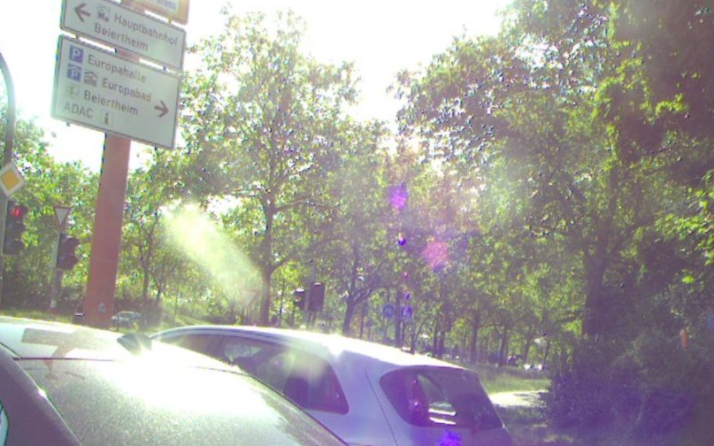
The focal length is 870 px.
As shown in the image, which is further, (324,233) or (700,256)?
(324,233)

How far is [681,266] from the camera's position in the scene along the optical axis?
1563 cm

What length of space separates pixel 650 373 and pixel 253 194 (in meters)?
23.3

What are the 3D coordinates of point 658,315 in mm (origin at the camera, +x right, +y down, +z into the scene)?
(8114, 2370, 22933)

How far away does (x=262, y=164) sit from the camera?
34.9 m

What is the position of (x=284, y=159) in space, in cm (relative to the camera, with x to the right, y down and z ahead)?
(-267, -221, 3387)

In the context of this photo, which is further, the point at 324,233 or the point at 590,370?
the point at 324,233

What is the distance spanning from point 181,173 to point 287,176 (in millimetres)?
4147

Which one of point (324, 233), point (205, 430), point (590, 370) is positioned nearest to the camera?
point (205, 430)

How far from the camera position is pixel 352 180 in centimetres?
3362

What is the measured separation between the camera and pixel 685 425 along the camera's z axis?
1491cm

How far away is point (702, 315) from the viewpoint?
18246 mm

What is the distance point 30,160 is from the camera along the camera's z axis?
1684 inches

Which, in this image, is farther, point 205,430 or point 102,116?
point 102,116

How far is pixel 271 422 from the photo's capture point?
3.14 m

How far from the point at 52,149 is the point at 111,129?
29466mm

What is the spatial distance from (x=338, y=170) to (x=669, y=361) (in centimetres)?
2031

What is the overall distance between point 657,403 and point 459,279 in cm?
1573

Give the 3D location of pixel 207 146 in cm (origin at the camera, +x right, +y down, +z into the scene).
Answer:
(-580, -278, 3558)

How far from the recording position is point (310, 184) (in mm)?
40162

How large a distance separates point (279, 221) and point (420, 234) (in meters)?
13.5

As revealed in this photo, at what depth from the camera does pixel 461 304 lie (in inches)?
1167

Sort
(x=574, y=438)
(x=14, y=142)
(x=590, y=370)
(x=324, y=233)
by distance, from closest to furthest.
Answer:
(x=574, y=438) < (x=590, y=370) < (x=324, y=233) < (x=14, y=142)
